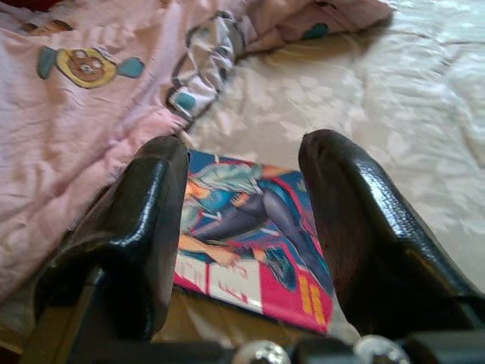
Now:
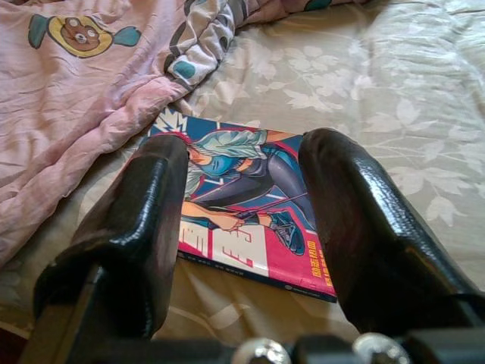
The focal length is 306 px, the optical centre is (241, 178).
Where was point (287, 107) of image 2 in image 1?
[283, 139]
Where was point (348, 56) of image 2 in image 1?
[342, 87]
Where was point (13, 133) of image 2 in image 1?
[21, 164]
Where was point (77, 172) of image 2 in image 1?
[82, 206]
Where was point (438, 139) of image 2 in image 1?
[426, 173]
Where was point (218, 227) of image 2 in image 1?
[215, 261]
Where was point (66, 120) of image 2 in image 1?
[71, 152]
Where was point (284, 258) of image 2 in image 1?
[278, 293]
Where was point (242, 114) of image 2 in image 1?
[240, 147]
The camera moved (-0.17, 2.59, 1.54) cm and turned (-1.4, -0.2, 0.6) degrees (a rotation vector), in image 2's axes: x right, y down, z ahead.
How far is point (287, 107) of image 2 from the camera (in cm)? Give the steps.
Same point in image 1: (283, 139)
Lens distortion: small
With the camera's turn undone = (283, 139) rotated by (1.4, 0.2, -0.6) degrees = (284, 131)
Disparity in y = 131 − 107 = 24 px
Pixels from centre = 131 − 178 = -47 px
Depth = (focal length × move down − pixels from centre × move ahead) ÷ disparity = (306 × 2.59 − (-47) × 1.54) ÷ 24 = (792.54 − (-72.38)) ÷ 24 = 864.92 ÷ 24 = 36.0 cm
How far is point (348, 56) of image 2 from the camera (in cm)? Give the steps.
Same point in image 1: (342, 87)
Lens distortion: small
With the camera's turn undone = (342, 87) rotated by (1.4, 0.2, -0.6) degrees = (343, 78)
Disparity in y = 78 − 56 = 22 px
Pixels from centre = 78 − 178 = -100 px
Depth = (focal length × move down − pixels from centre × move ahead) ÷ disparity = (306 × 2.59 − (-100) × 1.54) ÷ 22 = (792.54 − (-154)) ÷ 22 = 946.54 ÷ 22 = 43.0 cm
